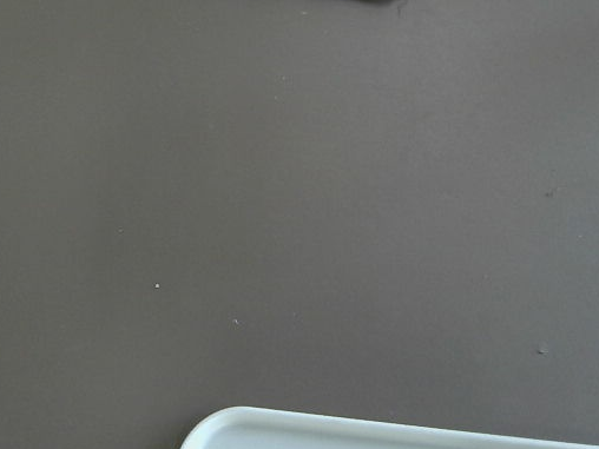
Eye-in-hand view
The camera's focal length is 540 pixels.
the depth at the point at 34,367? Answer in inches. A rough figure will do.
Approximately 12 in.

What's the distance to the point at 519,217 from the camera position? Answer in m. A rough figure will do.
Estimated at 0.33 m.

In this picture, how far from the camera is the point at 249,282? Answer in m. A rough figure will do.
Approximately 0.32 m.

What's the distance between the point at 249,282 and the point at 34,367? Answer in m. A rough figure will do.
Around 0.13 m, point to point.

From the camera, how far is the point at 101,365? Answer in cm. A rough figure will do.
It's about 31 cm away.

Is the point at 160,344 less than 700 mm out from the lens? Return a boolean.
True

